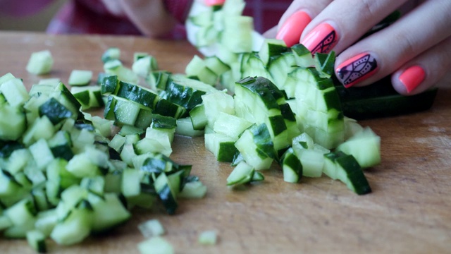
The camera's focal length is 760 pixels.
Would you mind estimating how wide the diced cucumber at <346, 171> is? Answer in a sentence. The true width of the diced cucumber at <346, 171> is 0.9 centimetres.
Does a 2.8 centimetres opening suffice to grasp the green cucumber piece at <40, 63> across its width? Yes
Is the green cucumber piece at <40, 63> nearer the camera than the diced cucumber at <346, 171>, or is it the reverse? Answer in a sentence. The green cucumber piece at <40, 63> and the diced cucumber at <346, 171> differ in depth, and the closer of them is the diced cucumber.
